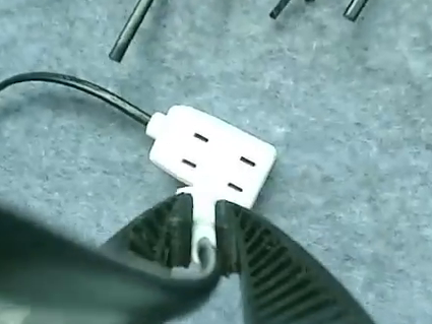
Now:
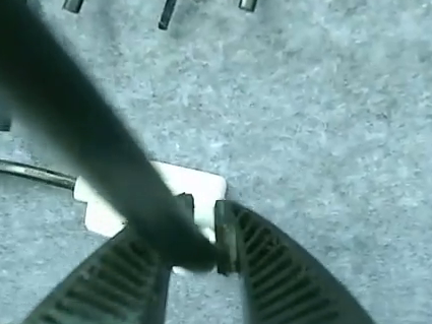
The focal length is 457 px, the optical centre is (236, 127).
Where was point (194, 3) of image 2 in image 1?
[304, 5]
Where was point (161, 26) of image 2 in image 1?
[272, 15]
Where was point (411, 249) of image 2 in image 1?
[421, 280]
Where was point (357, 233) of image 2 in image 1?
[377, 249]
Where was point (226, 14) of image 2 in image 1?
[326, 22]
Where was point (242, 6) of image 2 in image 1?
[346, 14]
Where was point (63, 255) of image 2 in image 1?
[112, 193]
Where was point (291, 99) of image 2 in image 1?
[356, 108]
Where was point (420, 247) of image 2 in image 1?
[430, 280]
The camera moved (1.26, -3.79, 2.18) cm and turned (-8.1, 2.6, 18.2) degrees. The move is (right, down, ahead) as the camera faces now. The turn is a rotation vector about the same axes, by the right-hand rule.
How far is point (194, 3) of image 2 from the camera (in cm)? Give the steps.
In image 1: (304, 5)
Lens distortion: small
Corrected for the turn = (304, 5) rotated by (8.1, -2.6, -18.2) degrees = (232, -79)
Disparity in y = -79 - 3 = -82 px
Pixels from centre = -79 - 127 = -206 px
Depth = (focal length × move down - pixels from centre × move ahead) / disparity = (457 × (-3.79) - (-206) × 2.18) / (-82) = (-1732.03 - (-449.08)) / (-82) = -1282.95 / (-82) = 15.6 cm
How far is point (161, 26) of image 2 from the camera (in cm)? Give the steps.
In image 1: (272, 15)
Lens distortion: small
Corrected for the turn = (272, 15) rotated by (8.1, -2.6, -18.2) degrees = (204, -58)
Disparity in y = -58 - 26 = -84 px
Pixels from centre = -58 - 127 = -185 px
Depth = (focal length × move down - pixels from centre × move ahead) / disparity = (457 × (-3.79) - (-185) × 2.18) / (-84) = (-1732.03 - (-403.3)) / (-84) = -1328.73 / (-84) = 15.8 cm
